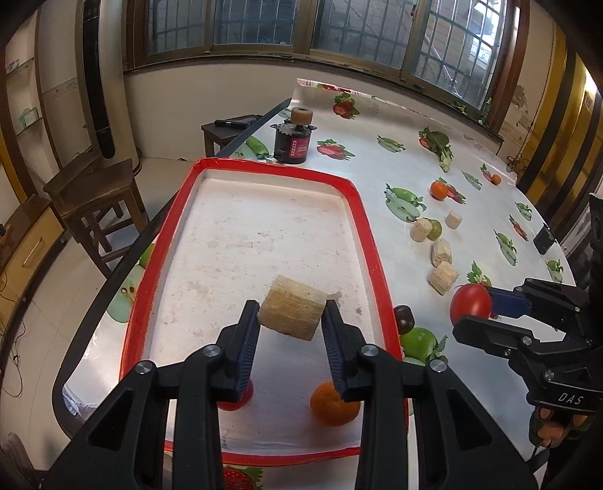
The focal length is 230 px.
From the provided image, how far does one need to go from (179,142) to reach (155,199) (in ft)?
1.799

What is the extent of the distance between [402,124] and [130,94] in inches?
77.85

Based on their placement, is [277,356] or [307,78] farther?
[307,78]

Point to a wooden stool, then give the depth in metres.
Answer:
(94, 189), 0.709 metres

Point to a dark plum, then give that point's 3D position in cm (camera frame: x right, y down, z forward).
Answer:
(404, 319), at (10.4, 6.6, 18.6)

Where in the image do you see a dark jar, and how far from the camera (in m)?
[293, 141], 0.337 m

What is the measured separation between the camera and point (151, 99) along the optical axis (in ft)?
4.238

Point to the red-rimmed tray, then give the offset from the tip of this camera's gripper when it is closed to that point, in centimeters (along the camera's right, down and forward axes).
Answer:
[369, 243], offset (8.5, -3.9, 10.5)

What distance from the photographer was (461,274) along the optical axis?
25.6 cm

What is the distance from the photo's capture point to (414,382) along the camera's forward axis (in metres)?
0.064

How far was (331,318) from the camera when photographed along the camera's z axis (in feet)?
0.341

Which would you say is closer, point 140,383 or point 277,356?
point 140,383

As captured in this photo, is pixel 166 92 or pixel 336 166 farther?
pixel 166 92

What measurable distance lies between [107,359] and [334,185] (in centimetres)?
32.3

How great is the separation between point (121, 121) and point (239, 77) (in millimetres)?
961

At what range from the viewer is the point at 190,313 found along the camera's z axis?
0.583 feet

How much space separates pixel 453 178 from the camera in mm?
453

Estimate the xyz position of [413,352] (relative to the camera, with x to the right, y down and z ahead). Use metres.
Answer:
(0.120, 0.102, 0.186)

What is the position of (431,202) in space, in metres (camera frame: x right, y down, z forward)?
(0.255, -0.080, 0.356)

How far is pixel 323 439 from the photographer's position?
0.129 m

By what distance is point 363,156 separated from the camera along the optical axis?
0.427 m
